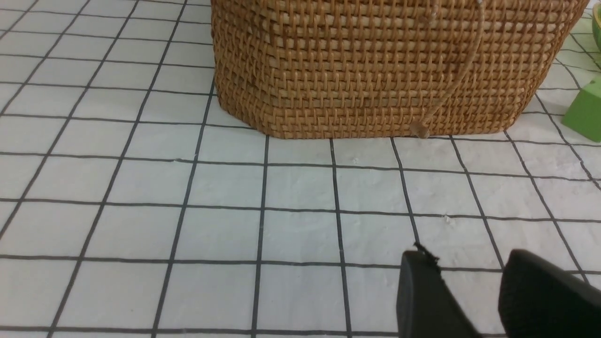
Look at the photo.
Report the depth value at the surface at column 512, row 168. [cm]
32 centimetres

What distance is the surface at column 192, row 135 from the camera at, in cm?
32 centimetres

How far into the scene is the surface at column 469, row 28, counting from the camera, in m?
0.28 metres

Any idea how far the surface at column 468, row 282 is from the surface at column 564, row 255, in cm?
7 centimetres

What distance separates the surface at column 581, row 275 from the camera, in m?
0.26 metres

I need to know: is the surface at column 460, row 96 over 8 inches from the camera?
Yes

